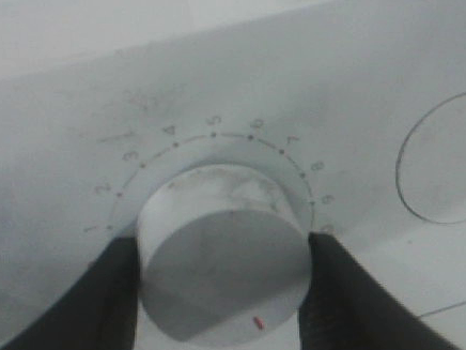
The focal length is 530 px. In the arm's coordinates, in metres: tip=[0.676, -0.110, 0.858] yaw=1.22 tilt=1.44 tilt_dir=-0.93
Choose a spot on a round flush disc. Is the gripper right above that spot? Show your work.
Round flush disc: at (464, 155)
Spot straight below the gripper: (217, 279)
Error right in the picture ≈ -0.014 m (measured in the arm's xy plane; from this camera angle, the point appears right of the landing spot)
Error up in the picture ≈ -0.002 m
Picture right, in the arm's axes = (cos(yaw), sin(yaw)) = (cos(1.22), sin(1.22)) = (0.344, 0.939)
Picture up, in the arm's axes = (-sin(yaw), cos(yaw)) = (-0.939, 0.344)
Move = error right * picture right + error up * picture up = -0.014 * (0.344, 0.939) + (-0.002) * (-0.939, 0.344) = (-0.003, -0.014) m
New position = tip + move = (0.676, -0.110) + (-0.003, -0.014) = (0.673, -0.124) m
Distance to move = sqrt((-0.003)^2 + (-0.014)^2) = 0.014 m
Lined up (within 0.02 m)? 0.014 < 0.02, so yes
